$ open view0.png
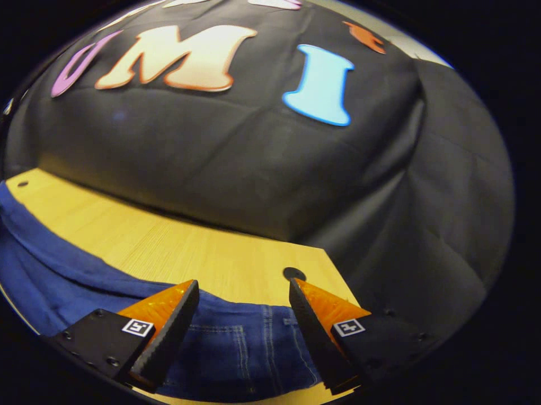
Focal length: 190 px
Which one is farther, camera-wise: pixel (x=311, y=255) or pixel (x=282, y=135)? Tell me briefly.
Of the pair pixel (x=311, y=255) and pixel (x=282, y=135), the one farther out is pixel (x=311, y=255).
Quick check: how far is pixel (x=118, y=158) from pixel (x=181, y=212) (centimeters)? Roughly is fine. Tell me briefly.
The direct distance between pixel (x=118, y=158) and pixel (x=181, y=212) works out to 23 cm.
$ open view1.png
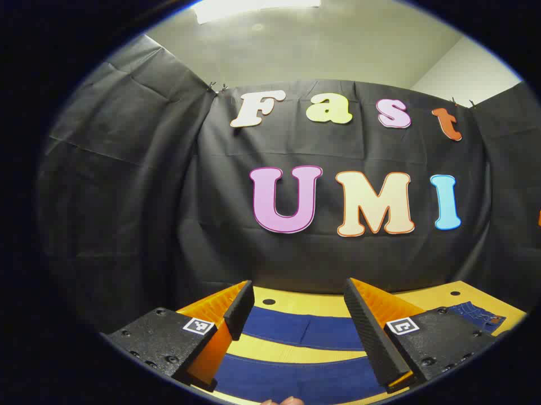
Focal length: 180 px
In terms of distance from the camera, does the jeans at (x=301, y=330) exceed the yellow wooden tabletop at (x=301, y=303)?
No
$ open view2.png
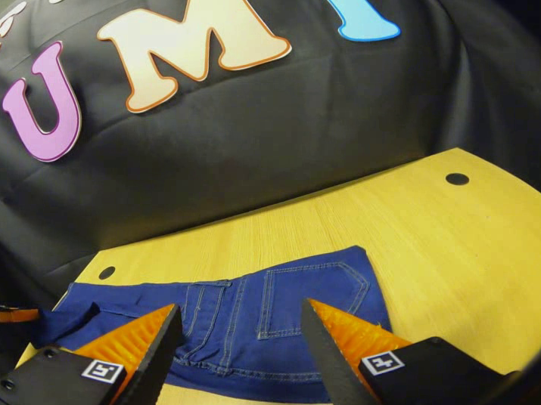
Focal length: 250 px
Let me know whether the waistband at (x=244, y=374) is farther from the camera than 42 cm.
No
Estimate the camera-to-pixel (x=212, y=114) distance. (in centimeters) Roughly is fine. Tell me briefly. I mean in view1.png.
The z-distance from the camera to pixel (x=212, y=114) is 97 cm.
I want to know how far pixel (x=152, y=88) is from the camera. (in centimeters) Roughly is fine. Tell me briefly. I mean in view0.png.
Looking through the camera, pixel (x=152, y=88) is about 25 cm away.
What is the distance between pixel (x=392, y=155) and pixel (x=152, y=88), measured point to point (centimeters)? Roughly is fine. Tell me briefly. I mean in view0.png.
The estimated distance from pixel (x=152, y=88) to pixel (x=392, y=155) is 73 cm.
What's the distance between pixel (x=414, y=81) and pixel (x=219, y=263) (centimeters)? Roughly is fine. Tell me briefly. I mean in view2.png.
The direct distance between pixel (x=414, y=81) and pixel (x=219, y=263) works out to 66 cm.
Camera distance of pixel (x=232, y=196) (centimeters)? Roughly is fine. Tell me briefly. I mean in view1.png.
Relative to the camera, pixel (x=232, y=196) sits at a depth of 85 cm.
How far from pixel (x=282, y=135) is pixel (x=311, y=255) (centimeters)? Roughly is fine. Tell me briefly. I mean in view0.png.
Pixel (x=282, y=135) lies at a distance from pixel (x=311, y=255) of about 35 cm.
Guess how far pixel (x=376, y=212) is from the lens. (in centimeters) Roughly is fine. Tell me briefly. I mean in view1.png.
Pixel (x=376, y=212) is at a depth of 66 cm.
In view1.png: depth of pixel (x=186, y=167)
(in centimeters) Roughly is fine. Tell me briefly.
Along the camera's viewing axis, pixel (x=186, y=167) is 94 cm out.
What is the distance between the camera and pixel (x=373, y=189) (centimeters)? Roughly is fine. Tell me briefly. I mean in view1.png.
Pixel (x=373, y=189) is at a depth of 69 cm.
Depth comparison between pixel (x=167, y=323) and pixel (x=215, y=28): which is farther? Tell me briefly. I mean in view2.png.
Of pixel (x=167, y=323) and pixel (x=215, y=28), the one sitting further away is pixel (x=215, y=28).
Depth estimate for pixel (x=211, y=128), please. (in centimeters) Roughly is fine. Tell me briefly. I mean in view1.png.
The estimated depth of pixel (x=211, y=128) from the camera is 95 cm.
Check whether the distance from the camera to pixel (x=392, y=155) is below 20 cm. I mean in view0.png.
No
